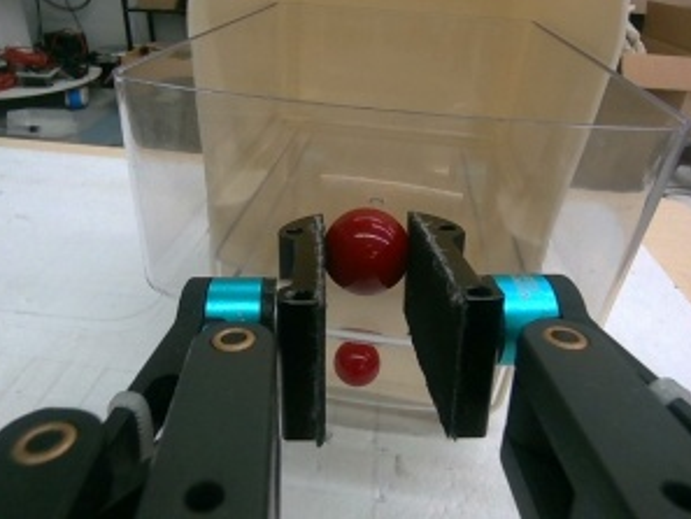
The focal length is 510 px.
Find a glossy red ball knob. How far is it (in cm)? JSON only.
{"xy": [357, 357], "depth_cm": 18.2}
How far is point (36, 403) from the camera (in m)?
0.232
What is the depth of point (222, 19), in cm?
17.5
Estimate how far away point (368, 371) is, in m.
0.182
